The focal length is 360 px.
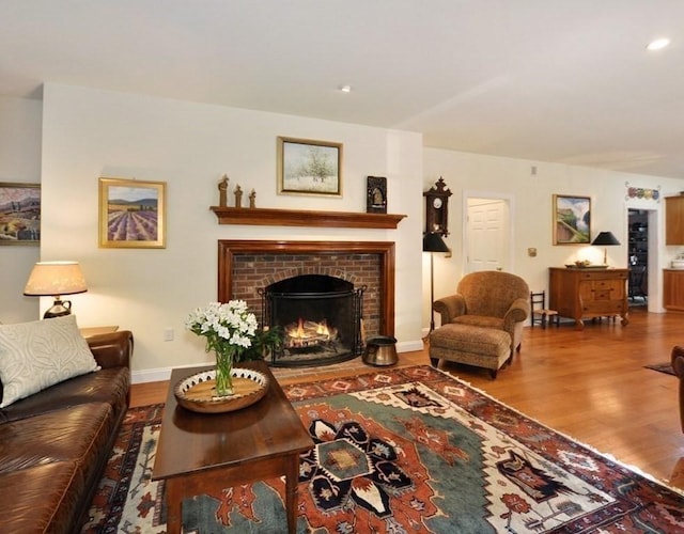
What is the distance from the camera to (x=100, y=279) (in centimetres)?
318

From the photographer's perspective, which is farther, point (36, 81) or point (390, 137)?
point (390, 137)

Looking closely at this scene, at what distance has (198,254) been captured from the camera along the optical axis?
3445mm

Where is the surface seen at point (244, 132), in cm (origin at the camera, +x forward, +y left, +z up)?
(357, 96, 131)

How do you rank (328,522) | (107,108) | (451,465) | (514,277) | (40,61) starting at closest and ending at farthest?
(328,522), (451,465), (40,61), (107,108), (514,277)

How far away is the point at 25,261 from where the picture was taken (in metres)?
3.29

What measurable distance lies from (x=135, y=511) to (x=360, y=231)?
10.00 ft

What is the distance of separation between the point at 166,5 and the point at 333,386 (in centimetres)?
289

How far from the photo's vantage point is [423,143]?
473cm

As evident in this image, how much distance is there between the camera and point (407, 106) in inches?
137

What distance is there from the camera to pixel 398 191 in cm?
420

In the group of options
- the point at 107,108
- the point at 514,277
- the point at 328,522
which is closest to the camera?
the point at 328,522

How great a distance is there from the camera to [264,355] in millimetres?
3332

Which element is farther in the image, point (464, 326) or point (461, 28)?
point (464, 326)

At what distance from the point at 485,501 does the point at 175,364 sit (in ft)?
9.24

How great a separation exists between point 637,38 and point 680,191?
21.8 feet

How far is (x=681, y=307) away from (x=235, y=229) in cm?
796

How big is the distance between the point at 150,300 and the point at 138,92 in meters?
1.84

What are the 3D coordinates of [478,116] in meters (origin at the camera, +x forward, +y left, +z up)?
(3.75, -1.40, 1.54)

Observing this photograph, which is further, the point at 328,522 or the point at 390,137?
the point at 390,137

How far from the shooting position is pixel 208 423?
60.2 inches

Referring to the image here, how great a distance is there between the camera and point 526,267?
18.5 ft

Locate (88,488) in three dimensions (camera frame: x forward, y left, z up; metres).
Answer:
(1.46, 1.02, -0.89)
